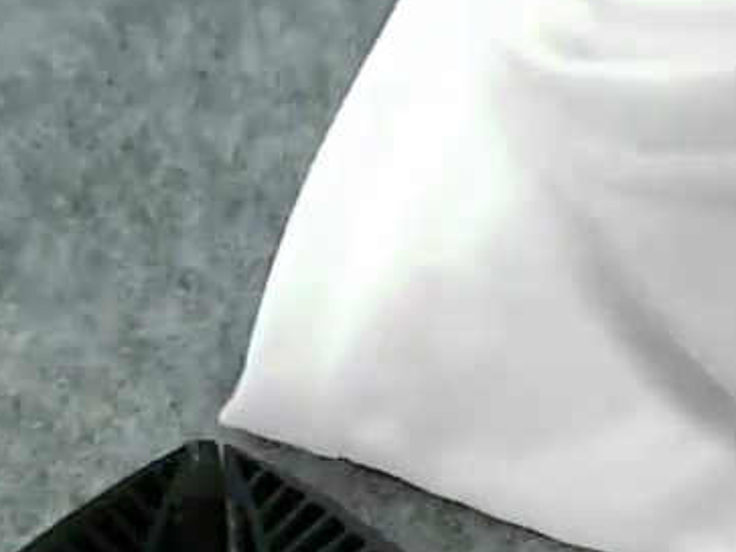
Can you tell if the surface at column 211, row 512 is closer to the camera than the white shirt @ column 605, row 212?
Yes.

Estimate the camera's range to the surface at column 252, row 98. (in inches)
In this image, the depth of the surface at column 252, row 98 is roughly 4.9 in.

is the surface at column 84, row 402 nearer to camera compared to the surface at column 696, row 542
Yes.

